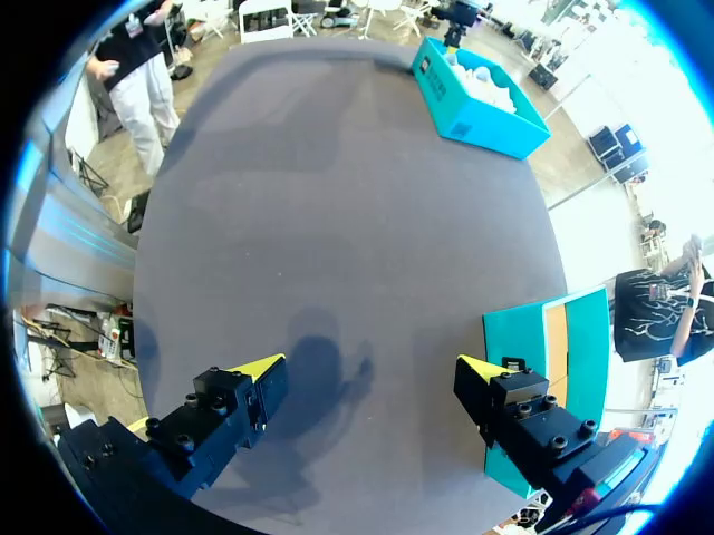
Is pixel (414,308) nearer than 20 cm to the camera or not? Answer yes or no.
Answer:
No.
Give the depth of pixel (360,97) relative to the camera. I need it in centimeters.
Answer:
~45.0 cm.
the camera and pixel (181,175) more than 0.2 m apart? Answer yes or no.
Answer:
Yes.
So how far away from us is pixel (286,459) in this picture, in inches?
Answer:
~10.5 in.
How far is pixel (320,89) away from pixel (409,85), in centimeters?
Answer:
~26.1 cm.
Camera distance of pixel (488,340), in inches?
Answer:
~14.8 in.
